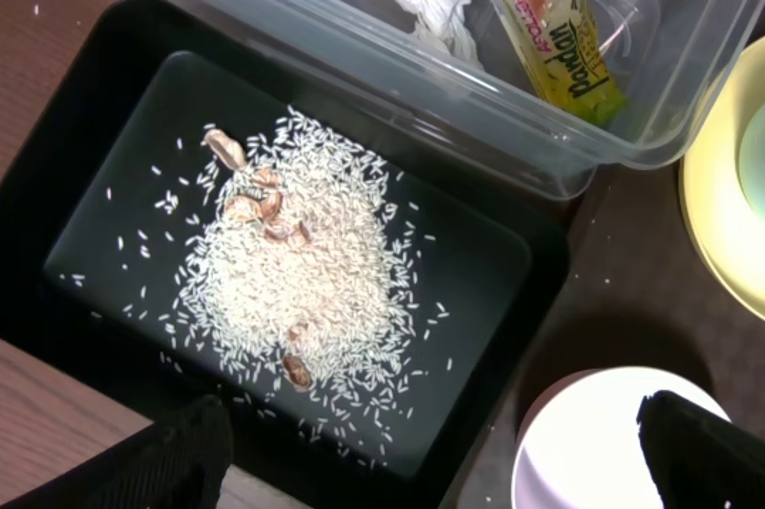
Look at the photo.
How much farther forward along the tool axis is the black tray at pixel (162, 78) than the fingertips?
Answer:
21.3 cm.
What's the horizontal offset of the black tray at pixel (162, 78) from the tool tip in this view?
Answer:
Left: 15.6 cm.
Report the black tray at pixel (162, 78)'s offset above or below the gripper's aim line in the gripper frame.
Answer:
Up: 4.8 cm.
